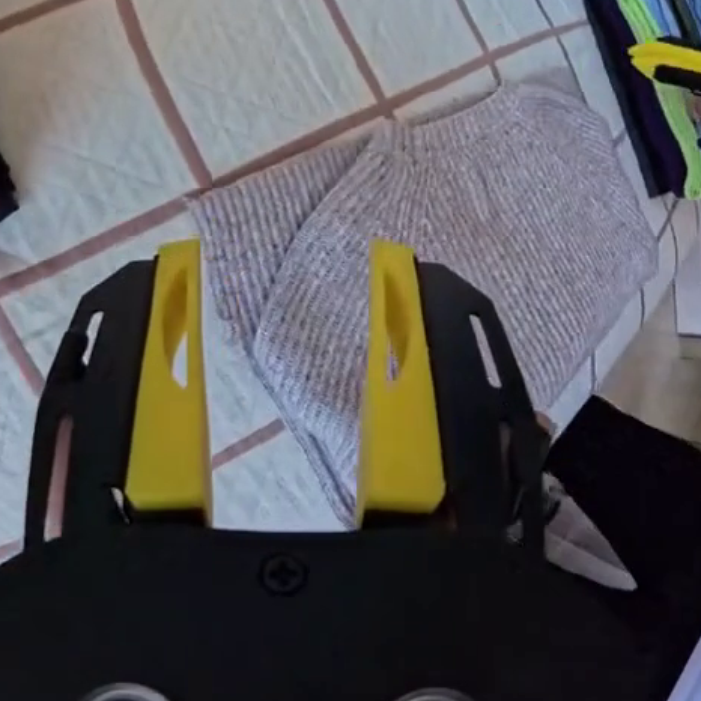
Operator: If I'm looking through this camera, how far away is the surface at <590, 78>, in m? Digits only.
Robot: 0.566
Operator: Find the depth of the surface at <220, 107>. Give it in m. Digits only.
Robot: 0.301
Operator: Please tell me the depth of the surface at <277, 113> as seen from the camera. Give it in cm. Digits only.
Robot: 32.4
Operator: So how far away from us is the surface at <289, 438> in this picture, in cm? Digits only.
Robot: 39.2
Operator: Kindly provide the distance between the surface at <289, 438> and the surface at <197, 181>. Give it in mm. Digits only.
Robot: 244
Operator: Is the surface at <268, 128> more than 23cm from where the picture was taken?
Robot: yes
